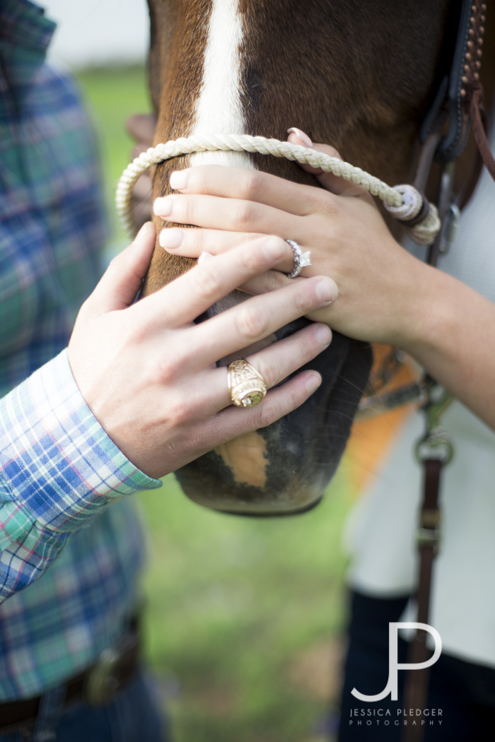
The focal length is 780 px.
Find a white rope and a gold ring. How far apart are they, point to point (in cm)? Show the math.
White rope: at (275, 150), depth: about 47.5 cm
Gold ring: at (245, 384), depth: about 45.1 cm
Difference in the image plane: about 14.4 cm
Depth difference = 47.5 - 45.1 = 2.4 cm
Total distance = sqrt(difference in the image plane^2 + depth difference^2) = sqrt(14.4^2 + 2.4^2) = 14.6 cm
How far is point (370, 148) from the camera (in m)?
0.567
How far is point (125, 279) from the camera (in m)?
0.501
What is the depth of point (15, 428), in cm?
49.8
